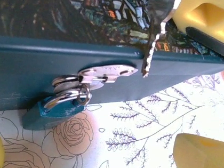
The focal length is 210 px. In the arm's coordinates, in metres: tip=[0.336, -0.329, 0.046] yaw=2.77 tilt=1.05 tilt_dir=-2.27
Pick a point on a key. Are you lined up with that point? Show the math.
Key: pixel (151, 41)
Spot straight below the gripper: (63, 151)
Offset right in the picture ≈ -0.004 m
Offset up in the picture ≈ 0.023 m
Picture right, in the arm's axes = (cos(yaw), sin(yaw)) = (cos(2.77), sin(2.77)) = (-0.932, 0.363)
Picture up, in the arm's axes = (-sin(yaw), cos(yaw)) = (-0.363, -0.932)
Move = offset right · picture right + offset up · picture up = -0.004 · (-0.932, 0.363) + 0.023 · (-0.363, -0.932) = (-0.005, -0.023) m
New position = tip + move = (0.336, -0.329) + (-0.005, -0.023) = (0.331, -0.352) m
Distance to move = √((-0.005)² + (-0.023)²) = 0.024 m
Lined up (within 0.02 m)? 0.024 ≥ 0.02, so no
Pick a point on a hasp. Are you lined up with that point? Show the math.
Hasp: pixel (99, 73)
Spot straight below the gripper: (63, 151)
Offset right in the picture ≈ -0.013 m (measured in the arm's xy plane; from this camera angle, the point appears right of the landing spot)
Offset up in the picture ≈ 0.017 m
Picture right, in the arm's axes = (cos(yaw), sin(yaw)) = (cos(2.77), sin(2.77)) = (-0.932, 0.363)
Picture up, in the arm's axes = (-sin(yaw), cos(yaw)) = (-0.363, -0.932)
Move = offset right · picture right + offset up · picture up = -0.013 · (-0.932, 0.363) + 0.017 · (-0.363, -0.932) = (0.006, -0.021) m
New position = tip + move = (0.336, -0.329) + (0.006, -0.021) = (0.342, -0.350) m
Distance to move = √(0.006² + (-0.021)²) = 0.022 m
Lined up (within 0.02 m)? 0.022 ≥ 0.02, so no
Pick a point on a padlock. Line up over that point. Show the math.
Padlock: pixel (57, 111)
Spot straight below the gripper: (63, 151)
Offset right in the picture ≈ -0.015 m
Offset up in the picture ≈ 0.012 m
Picture right, in the arm's axes = (cos(yaw), sin(yaw)) = (cos(2.77), sin(2.77)) = (-0.932, 0.363)
Picture up, in the arm's axes = (-sin(yaw), cos(yaw)) = (-0.363, -0.932)
Move = offset right · picture right + offset up · picture up = -0.015 · (-0.932, 0.363) + 0.012 · (-0.363, -0.932) = (0.010, -0.017) m
New position = tip + move = (0.336, -0.329) + (0.010, -0.017) = (0.346, -0.346) m
Distance to move = √(0.010² + (-0.017)²) = 0.01972 m
Already lined up (within 0.02 m)? 0.01972 < 0.02, so yes
